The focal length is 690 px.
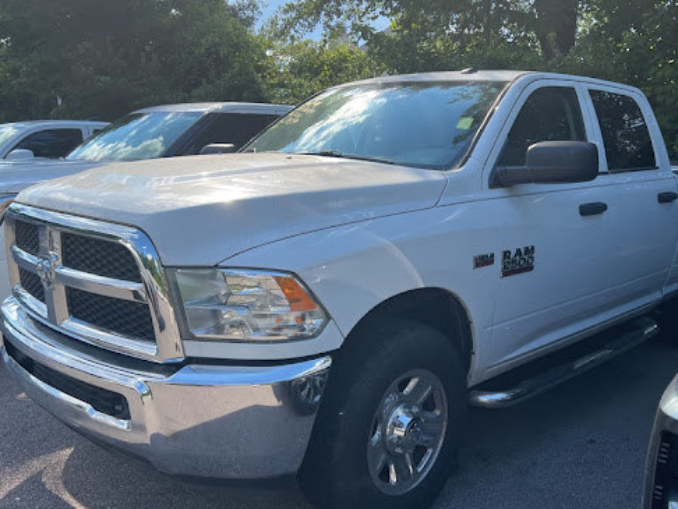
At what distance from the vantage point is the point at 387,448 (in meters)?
2.75

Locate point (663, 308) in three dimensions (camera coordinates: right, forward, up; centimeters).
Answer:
(247, 521, -42)

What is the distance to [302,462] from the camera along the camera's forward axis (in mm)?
2452

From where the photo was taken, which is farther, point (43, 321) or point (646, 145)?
point (646, 145)

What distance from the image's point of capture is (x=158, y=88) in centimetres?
1608

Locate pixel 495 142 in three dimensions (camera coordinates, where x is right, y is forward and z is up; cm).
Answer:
(74, 326, 53)

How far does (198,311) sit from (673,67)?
804 cm

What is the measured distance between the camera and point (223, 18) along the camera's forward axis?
1635 centimetres

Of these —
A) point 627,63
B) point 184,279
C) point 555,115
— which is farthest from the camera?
point 627,63

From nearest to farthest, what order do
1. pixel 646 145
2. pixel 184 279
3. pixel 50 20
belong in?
1. pixel 184 279
2. pixel 646 145
3. pixel 50 20

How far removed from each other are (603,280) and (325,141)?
1.74m

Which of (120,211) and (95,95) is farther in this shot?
(95,95)

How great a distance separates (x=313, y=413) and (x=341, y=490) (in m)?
0.39

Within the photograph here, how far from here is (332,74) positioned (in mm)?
16330

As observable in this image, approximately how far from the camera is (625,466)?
11.2 ft

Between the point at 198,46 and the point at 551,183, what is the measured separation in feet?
46.5

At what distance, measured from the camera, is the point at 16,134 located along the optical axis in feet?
25.1

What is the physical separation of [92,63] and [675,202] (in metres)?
14.3

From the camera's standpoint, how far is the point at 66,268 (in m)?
2.74

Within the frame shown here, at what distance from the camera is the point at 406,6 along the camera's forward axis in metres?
11.1

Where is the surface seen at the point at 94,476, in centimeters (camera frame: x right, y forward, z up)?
(-116, 333, -105)

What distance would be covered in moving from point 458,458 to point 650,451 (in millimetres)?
1777

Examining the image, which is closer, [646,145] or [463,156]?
[463,156]
